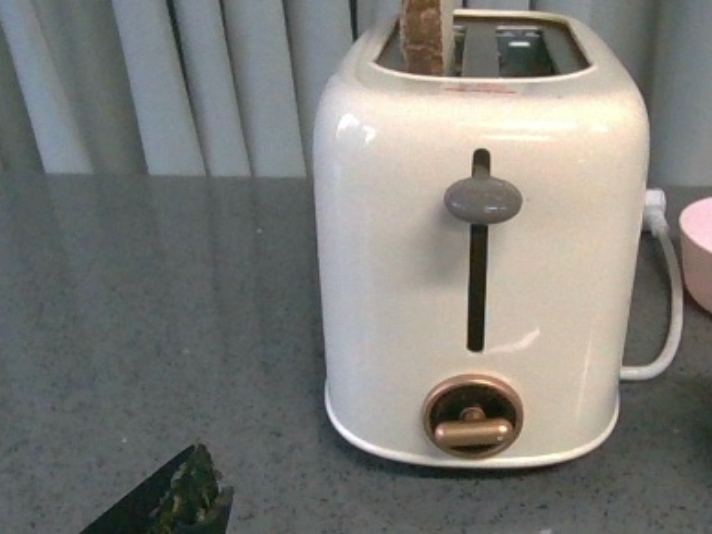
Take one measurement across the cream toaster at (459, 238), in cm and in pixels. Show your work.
Real size ≈ 12.1 cm
Edges: (318, 238), (637, 238)
Size in pixels = 637 - 318 = 319 px
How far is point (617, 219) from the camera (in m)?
0.266
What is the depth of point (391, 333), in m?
0.278
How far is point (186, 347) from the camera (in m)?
0.411
